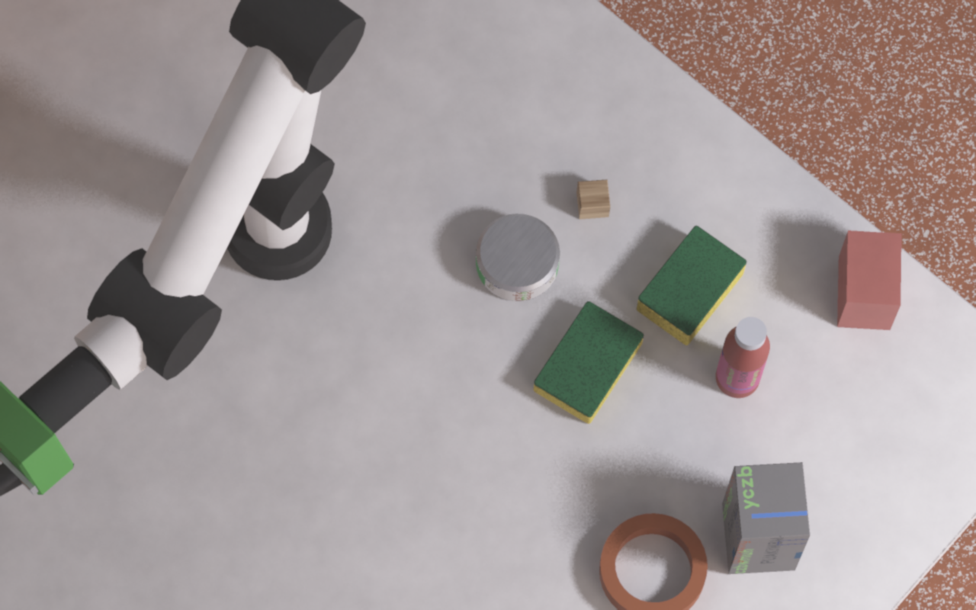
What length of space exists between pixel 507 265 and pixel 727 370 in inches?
9.85

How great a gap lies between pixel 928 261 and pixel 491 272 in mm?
1100

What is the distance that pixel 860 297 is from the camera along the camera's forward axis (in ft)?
10.441

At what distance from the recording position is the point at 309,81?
113.20 inches

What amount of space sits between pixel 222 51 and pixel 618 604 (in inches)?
28.42

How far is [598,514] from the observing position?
3.180 m

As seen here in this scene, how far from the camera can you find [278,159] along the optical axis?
3040 millimetres

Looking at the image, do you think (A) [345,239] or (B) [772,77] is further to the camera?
(B) [772,77]

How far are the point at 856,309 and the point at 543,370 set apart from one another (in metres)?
0.320

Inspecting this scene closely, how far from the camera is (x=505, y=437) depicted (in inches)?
126.17

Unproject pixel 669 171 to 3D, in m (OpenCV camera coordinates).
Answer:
(0.188, -0.138, 3.306)

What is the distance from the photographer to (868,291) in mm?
3185

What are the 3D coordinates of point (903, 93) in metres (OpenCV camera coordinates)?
(0.552, -0.281, 4.247)

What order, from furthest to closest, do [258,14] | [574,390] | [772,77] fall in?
[772,77] > [574,390] > [258,14]

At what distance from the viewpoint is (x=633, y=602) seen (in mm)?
3125

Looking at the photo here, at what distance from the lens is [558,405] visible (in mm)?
3211

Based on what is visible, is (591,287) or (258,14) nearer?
(258,14)
